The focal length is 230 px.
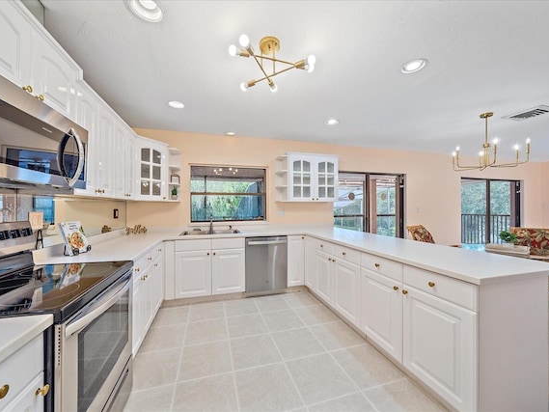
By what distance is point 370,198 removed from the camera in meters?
4.71

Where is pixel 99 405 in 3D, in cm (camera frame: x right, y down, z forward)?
(-86, 98, 113)

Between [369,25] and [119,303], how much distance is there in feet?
7.58

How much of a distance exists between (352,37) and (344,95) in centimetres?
87

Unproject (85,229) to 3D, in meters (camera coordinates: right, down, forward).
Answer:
(-1.82, 0.22, 2.20)

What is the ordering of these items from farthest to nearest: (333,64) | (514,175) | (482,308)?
(514,175), (333,64), (482,308)

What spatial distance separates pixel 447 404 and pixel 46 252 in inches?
111

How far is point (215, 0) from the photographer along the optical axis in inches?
50.3

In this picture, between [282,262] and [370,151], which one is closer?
[282,262]

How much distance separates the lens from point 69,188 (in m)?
1.59

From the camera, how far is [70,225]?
1.82 metres

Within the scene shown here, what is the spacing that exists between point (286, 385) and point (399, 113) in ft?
10.1

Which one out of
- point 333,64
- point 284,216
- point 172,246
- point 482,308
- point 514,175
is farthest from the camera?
point 514,175

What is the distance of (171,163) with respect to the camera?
11.2ft

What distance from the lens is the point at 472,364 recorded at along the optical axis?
1270 mm

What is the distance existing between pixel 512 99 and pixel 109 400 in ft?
13.9

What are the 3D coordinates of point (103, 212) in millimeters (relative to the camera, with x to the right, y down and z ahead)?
(-1938, 75, 2603)

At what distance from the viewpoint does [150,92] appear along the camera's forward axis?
7.53 feet

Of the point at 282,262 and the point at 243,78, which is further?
the point at 282,262

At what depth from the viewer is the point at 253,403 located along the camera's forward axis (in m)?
1.49

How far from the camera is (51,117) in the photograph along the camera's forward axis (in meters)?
1.25

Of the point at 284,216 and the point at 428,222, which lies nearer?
the point at 284,216

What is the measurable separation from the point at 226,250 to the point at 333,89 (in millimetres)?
2211
